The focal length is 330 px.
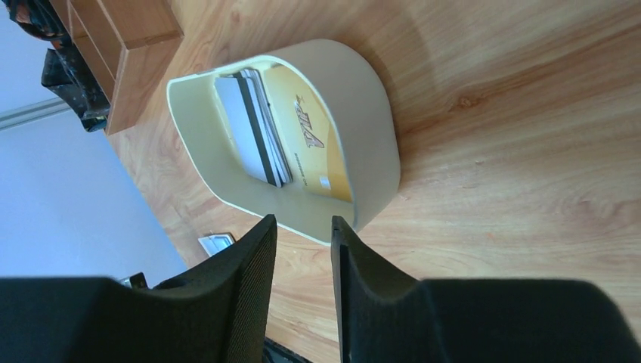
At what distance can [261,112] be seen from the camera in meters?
0.228

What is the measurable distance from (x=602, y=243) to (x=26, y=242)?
1.066 m

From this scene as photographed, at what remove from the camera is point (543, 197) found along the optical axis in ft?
0.414

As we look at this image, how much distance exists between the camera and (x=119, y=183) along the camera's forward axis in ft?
2.969

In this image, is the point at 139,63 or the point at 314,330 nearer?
the point at 139,63

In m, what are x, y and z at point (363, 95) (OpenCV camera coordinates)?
(0.020, -0.036, 0.141)

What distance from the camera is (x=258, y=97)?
0.728 ft

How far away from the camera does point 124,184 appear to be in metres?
0.911

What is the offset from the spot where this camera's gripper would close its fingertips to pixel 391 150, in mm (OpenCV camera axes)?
(41, -33, 6)

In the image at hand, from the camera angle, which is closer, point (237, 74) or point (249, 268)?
point (249, 268)

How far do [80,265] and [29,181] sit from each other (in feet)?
0.803

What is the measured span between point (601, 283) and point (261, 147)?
0.206m

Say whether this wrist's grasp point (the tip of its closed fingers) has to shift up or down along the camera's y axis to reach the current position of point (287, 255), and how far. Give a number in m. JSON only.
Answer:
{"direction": "down", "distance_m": 0.060}

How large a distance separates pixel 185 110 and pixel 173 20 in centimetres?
8.1

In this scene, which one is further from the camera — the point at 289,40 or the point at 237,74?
the point at 237,74

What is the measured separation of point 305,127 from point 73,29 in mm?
328

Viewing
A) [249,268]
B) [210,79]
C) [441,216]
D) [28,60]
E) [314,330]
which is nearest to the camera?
[249,268]

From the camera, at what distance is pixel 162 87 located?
0.379 metres

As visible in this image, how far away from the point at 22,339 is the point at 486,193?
0.153 meters

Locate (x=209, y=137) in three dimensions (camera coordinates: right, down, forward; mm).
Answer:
(-92, -36, 275)

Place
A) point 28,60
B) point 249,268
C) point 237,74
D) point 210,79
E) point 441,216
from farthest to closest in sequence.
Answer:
point 28,60, point 210,79, point 237,74, point 441,216, point 249,268

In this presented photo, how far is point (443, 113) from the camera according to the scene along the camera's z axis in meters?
0.140

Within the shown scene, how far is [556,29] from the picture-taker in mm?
100

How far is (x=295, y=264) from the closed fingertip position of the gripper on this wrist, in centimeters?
20.0

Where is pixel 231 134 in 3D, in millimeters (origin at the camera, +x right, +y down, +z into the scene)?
(-73, -38, 278)

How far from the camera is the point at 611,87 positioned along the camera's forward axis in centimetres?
9.7

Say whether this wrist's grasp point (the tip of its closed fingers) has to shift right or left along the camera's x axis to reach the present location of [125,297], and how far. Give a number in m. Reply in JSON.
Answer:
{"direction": "left", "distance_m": 0.017}
